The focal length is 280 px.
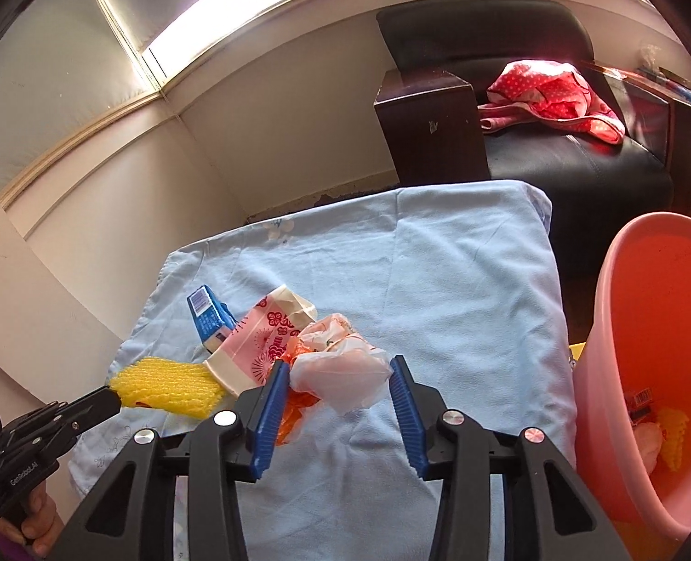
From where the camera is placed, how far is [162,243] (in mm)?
976

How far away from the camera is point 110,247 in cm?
73.7

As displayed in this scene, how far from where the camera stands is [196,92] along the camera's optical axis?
3.086ft

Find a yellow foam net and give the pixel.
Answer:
(168,386)

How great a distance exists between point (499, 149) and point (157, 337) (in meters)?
0.739

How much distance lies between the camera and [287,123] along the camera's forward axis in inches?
42.98

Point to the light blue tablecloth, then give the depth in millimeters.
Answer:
(453, 287), 197 millimeters

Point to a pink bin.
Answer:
(586, 402)

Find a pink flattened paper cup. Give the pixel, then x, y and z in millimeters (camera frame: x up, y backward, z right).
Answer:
(264,342), at (-44, -192, -57)

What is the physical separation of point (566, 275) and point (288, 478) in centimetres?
74.2

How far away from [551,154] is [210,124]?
1.338 metres

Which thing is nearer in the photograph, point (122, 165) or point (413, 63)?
point (413, 63)

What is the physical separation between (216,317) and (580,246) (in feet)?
2.346

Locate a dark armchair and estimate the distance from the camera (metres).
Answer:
(430, 127), 0.431 metres

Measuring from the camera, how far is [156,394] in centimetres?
13.7

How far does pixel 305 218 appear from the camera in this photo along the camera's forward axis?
1.057 ft

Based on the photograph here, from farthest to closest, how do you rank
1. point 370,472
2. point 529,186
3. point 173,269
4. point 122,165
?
point 122,165 > point 173,269 > point 529,186 > point 370,472

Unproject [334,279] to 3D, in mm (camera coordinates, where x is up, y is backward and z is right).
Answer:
(1, -254, -10)

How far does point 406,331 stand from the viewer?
19.0 centimetres

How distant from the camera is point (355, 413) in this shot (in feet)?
0.529

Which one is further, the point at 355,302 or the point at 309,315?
the point at 355,302

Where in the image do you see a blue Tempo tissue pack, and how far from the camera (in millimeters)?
(207,317), 201 millimeters

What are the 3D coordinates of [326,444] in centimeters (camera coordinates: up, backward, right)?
(-10.1, -15.3, -1.1)
